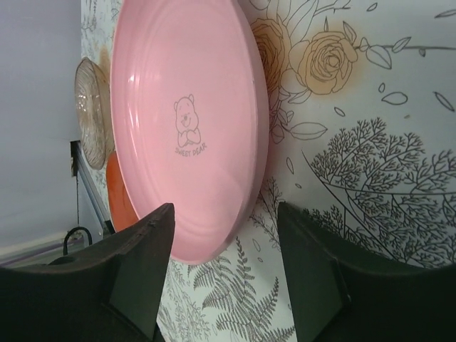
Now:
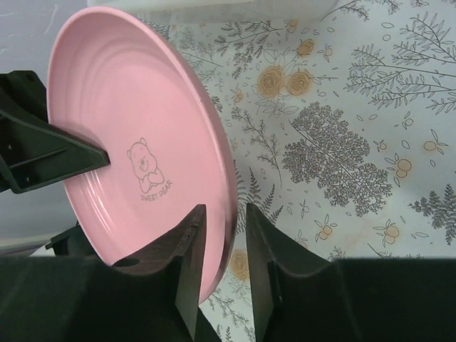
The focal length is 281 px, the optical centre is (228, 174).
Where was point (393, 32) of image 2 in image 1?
out of view
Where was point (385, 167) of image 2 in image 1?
out of view
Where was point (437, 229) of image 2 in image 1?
out of view
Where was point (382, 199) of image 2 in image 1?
out of view
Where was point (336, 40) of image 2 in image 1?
out of view
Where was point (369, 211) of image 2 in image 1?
out of view
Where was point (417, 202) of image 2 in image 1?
out of view
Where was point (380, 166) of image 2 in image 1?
out of view
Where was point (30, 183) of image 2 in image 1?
moved
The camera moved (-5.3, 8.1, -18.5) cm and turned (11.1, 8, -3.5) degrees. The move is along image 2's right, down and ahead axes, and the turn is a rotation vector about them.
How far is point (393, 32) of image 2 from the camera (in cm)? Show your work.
In image 1: out of view, so can't triangulate
Depth by eye ≈ 25.1 cm
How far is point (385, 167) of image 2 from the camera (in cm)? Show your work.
In image 1: out of view, so can't triangulate
Depth by eye ≈ 25.4 cm
